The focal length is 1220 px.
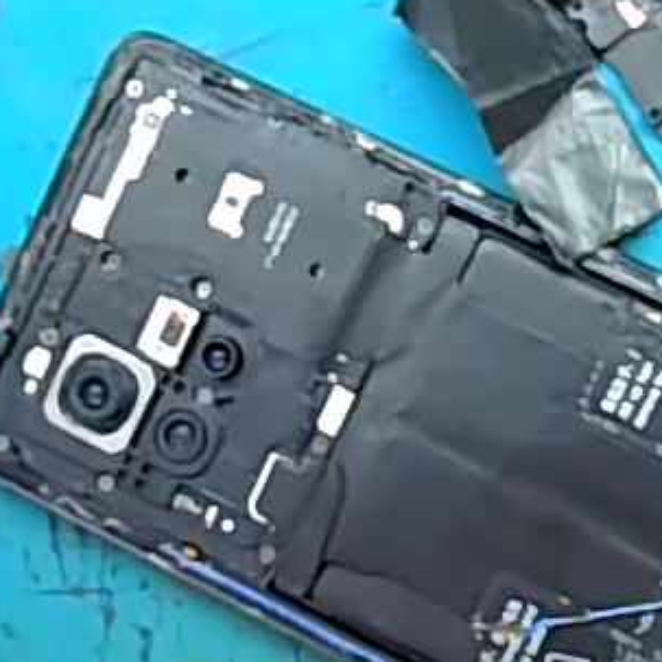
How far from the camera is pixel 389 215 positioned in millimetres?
188

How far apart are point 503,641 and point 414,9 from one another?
95mm

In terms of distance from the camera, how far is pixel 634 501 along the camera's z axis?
17.5 cm

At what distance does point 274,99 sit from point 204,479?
60 mm

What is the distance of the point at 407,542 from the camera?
7.21 inches

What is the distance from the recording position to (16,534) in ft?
0.677

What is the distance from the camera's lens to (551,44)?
0.187 m

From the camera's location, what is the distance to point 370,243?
0.188 metres

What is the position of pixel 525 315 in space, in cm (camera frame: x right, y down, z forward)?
(2.9, -0.2, 18.1)

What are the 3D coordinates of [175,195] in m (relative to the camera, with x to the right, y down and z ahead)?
(-0.024, -0.021, 0.196)

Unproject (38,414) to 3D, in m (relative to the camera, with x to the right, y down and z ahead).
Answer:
(-0.046, 0.013, 0.199)

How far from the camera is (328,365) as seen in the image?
0.189 meters

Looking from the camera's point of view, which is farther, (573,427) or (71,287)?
(71,287)

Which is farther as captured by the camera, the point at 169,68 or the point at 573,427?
the point at 169,68

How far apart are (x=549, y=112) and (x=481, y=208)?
0.017 m

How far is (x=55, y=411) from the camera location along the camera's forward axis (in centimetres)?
19.8

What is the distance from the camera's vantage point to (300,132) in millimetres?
193

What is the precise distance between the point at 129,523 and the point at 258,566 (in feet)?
0.072

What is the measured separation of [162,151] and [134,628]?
76 mm

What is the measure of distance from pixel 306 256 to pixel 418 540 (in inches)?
1.83
